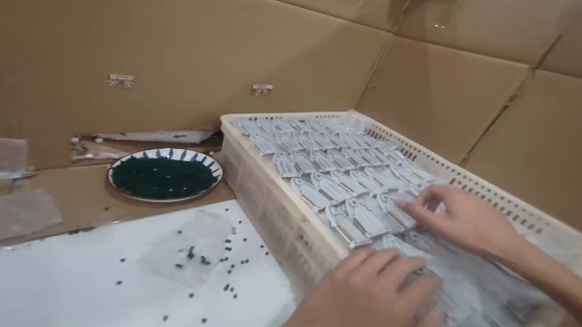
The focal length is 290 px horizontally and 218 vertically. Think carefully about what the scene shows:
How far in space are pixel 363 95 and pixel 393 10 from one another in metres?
0.302

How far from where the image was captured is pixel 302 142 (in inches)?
23.37

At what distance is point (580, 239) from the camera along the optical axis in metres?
0.495

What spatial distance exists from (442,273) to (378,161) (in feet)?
1.002

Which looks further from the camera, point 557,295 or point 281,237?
point 281,237

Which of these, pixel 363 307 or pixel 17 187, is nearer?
pixel 363 307

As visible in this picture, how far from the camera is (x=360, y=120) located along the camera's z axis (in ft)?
2.658

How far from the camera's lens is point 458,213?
36.0 centimetres

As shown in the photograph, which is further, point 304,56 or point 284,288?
point 304,56

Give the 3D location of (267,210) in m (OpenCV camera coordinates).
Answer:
(-0.035, 0.094, 0.513)

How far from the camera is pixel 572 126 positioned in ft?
1.599

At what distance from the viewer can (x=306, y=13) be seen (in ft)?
1.737

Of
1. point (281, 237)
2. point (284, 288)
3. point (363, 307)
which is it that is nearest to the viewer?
point (363, 307)

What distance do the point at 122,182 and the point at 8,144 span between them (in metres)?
0.170

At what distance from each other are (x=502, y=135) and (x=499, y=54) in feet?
0.726

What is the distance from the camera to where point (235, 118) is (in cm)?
61.7

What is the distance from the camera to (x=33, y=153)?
53.0 cm

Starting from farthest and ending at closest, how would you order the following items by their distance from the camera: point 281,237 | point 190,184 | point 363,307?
point 190,184 > point 281,237 > point 363,307

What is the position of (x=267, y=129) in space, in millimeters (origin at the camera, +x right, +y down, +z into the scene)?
(-47, -96, 613)

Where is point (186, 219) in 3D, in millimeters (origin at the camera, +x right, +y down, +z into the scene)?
(-160, 110, 518)

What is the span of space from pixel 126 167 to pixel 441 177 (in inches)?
25.38

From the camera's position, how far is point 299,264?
0.466 metres

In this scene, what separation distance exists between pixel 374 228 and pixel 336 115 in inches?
18.74
